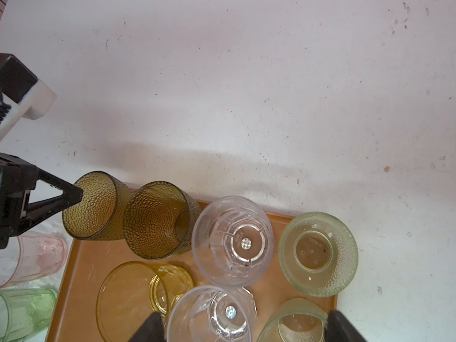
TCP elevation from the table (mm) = 238
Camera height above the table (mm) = 338
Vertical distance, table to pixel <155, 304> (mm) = 24
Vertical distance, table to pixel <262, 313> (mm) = 0
